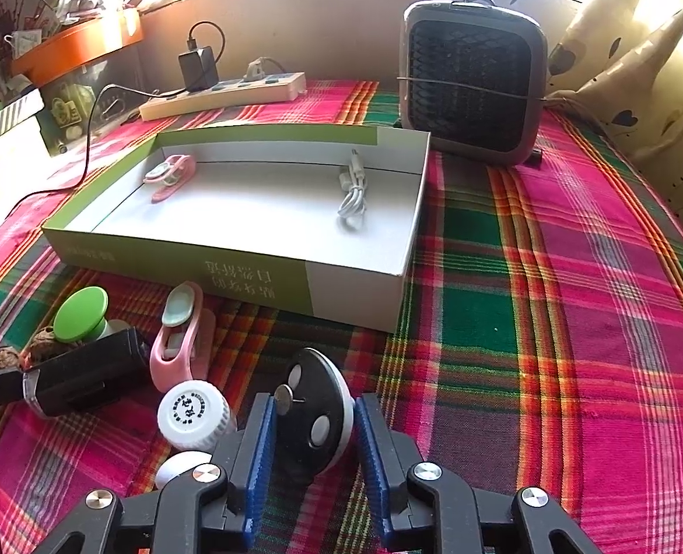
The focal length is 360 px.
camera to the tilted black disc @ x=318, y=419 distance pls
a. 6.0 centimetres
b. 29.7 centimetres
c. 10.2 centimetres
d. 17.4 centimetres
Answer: c
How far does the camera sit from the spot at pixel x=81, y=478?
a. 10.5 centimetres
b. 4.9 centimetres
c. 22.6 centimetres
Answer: a
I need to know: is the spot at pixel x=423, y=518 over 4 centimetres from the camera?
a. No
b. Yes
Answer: b
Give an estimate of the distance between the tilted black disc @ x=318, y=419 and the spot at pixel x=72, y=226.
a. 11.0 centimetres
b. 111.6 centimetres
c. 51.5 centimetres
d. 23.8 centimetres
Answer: d
